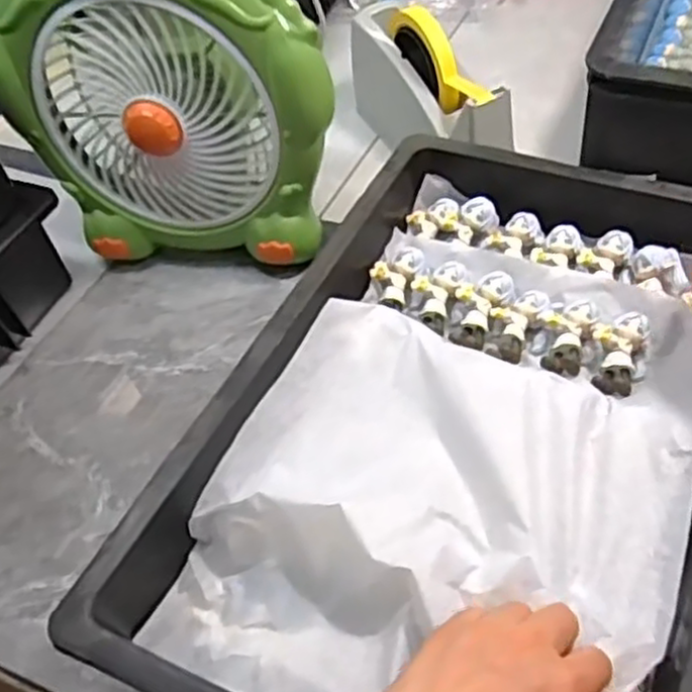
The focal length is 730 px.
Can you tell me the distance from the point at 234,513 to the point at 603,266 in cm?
32.1

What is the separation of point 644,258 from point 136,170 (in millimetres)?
404

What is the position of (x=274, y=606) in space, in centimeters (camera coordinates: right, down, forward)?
(-4.0, 14.9, 41.3)

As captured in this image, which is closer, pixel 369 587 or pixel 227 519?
pixel 369 587

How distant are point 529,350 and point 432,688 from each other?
0.913ft

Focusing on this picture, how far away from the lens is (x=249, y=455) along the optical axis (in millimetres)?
450

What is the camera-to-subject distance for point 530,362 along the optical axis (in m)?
0.499

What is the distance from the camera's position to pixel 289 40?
0.511m

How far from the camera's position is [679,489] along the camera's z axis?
391mm

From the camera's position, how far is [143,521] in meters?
0.404

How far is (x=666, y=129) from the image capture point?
1.946 feet

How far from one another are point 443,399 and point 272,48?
10.32 inches

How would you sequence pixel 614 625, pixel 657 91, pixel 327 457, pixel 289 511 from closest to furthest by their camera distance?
pixel 614 625 < pixel 289 511 < pixel 327 457 < pixel 657 91

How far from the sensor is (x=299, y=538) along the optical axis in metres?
0.407

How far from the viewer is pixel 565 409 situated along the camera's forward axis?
44.4 centimetres

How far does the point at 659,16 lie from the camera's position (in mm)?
754

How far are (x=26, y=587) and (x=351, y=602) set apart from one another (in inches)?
9.17

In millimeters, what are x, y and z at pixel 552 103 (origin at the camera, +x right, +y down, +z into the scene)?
(209, -243, 732)

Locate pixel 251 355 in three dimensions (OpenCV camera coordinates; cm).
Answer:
(-5.8, 0.7, 46.1)

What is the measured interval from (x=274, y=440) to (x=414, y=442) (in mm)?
88

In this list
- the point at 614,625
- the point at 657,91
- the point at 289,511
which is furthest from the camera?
the point at 657,91

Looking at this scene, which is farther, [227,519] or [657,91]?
[657,91]
